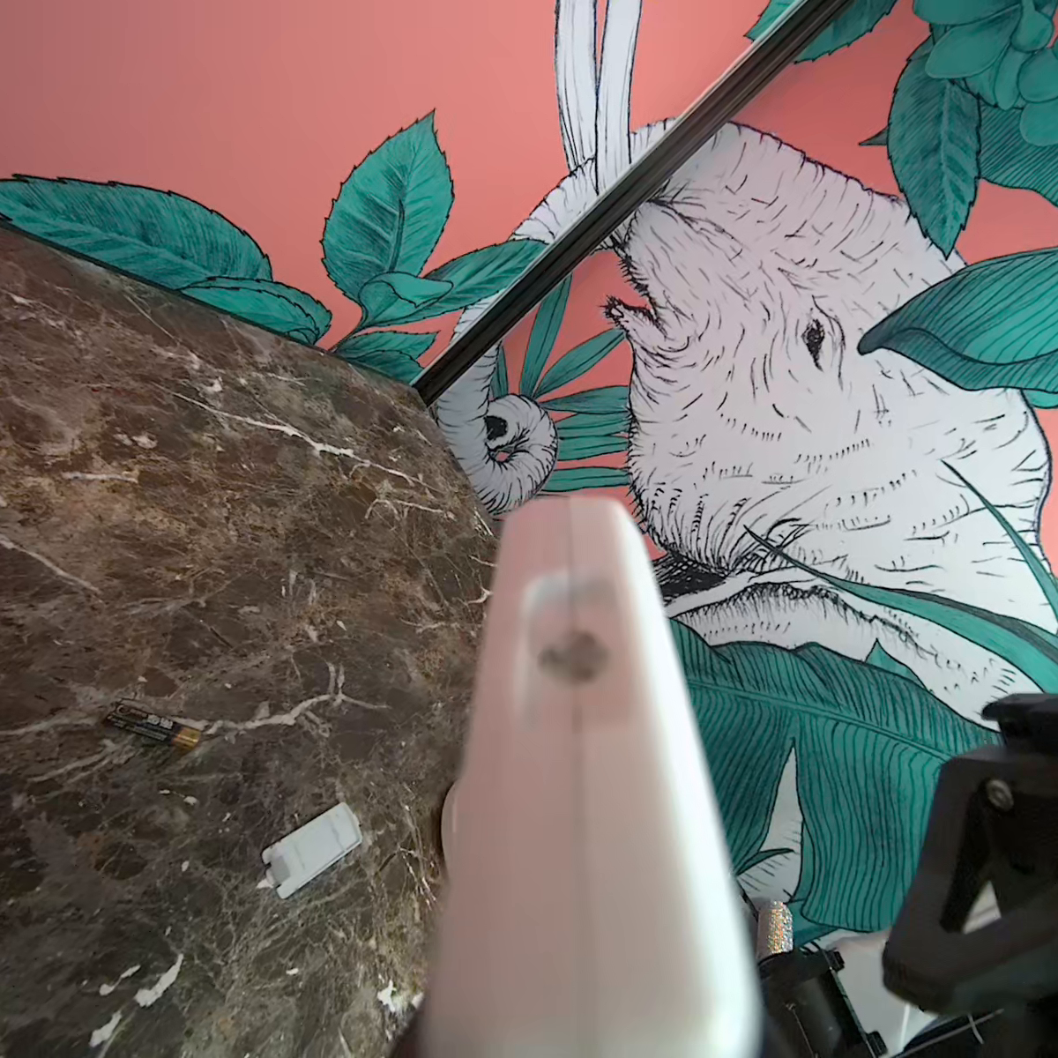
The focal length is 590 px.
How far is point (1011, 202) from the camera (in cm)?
68.2
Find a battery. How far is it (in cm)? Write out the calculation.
Position in the image: (126, 718)
Endpoints: (111, 712), (197, 741)
Apparent size = √((197 - 111)² + (741 - 712)²) = 91 px
Actual size ≈ 4.3 cm
Depth = focal length × actual size / apparent size = 590 × 4.3 / 91 = 27.9 cm
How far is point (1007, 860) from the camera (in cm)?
15.7
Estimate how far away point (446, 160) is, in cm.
64.6
